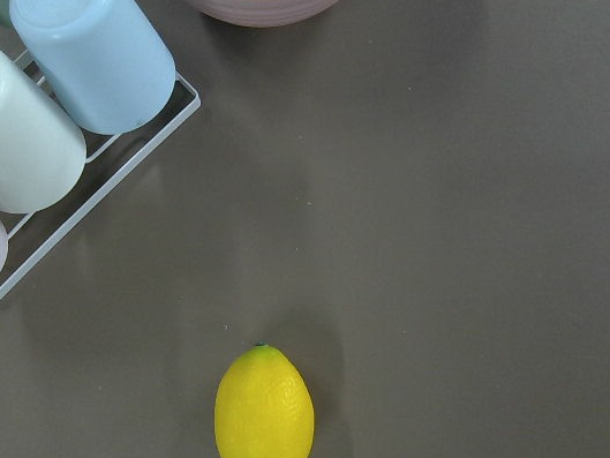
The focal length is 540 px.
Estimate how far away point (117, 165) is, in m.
0.42
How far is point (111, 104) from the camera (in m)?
0.31
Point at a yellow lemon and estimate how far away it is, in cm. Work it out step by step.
Location: (265, 420)
Edge pixels: (215, 418), (313, 418)
Size in pixels = 313 - 215 = 98 px
Physical size ≈ 6.3 cm
Distance = focal length × physical size / size in pixels = 540 × 6.3 / 98 = 34.7 cm
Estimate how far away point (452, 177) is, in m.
0.40
